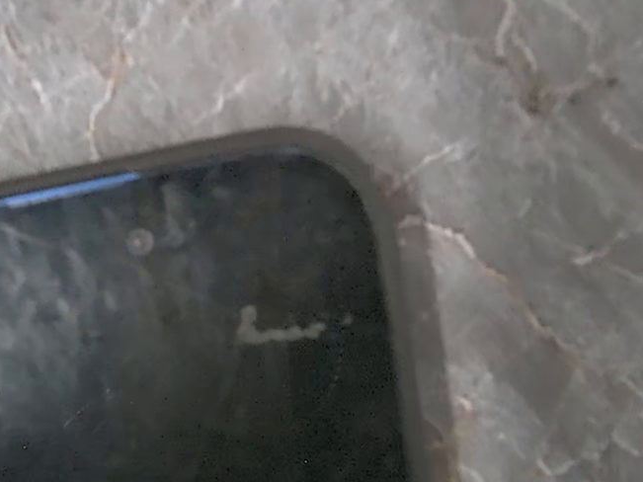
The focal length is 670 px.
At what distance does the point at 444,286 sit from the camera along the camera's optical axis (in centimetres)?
9.5

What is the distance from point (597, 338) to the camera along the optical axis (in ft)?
0.327

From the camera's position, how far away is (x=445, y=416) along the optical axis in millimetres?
96

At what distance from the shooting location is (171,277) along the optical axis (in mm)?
85

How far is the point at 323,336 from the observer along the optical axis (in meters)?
0.090

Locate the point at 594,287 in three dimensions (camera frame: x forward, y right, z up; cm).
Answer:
(9.9, 3.5, -0.7)

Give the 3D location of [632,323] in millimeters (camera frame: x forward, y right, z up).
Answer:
(101, 41, -11)

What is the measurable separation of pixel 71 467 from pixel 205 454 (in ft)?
0.060

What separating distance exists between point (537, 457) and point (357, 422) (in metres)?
0.027

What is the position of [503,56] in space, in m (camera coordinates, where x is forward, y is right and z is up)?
(0.095, 0.022, 0.022)

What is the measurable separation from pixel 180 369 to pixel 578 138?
2.35 inches

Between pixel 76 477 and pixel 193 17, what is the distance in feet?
0.195

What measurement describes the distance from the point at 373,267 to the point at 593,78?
36mm

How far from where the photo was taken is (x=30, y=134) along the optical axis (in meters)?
0.083

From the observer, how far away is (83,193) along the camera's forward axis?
8.3 cm

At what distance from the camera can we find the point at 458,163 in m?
0.095

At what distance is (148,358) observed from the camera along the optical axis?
0.085 metres
